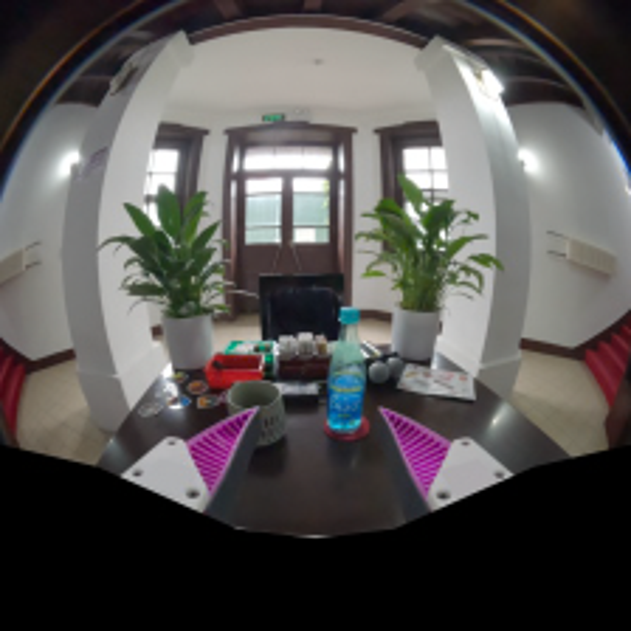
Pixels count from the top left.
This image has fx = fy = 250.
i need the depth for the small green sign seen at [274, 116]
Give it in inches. The distance from the camera to the small green sign seen at [274, 116] is 107.0 inches.
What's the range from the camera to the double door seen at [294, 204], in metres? Along the camera's viewing axis, the double door seen at [294, 204] is 3.532 metres out.
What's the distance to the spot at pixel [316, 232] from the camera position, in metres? Looking through the camera, the spot at pixel [316, 232] is about 3.675 metres away.
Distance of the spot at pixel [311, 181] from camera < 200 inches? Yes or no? yes
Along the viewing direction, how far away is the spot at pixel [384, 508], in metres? Along the camera's viewing axis, the spot at pixel [384, 508] is 0.244 metres out.
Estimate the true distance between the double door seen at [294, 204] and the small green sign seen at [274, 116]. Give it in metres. The distance from the double door seen at [294, 204] to the small green sign seen at [274, 116] is 1.505 metres.
